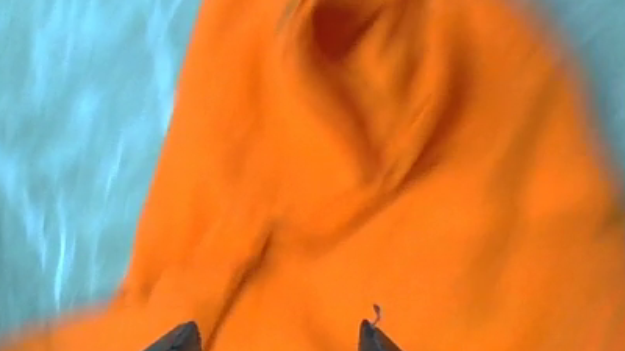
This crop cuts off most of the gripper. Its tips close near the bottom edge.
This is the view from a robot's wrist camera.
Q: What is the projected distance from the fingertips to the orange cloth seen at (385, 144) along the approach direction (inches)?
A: About 4 in along the axis.
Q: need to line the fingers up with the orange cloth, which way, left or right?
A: The orange cloth? right.
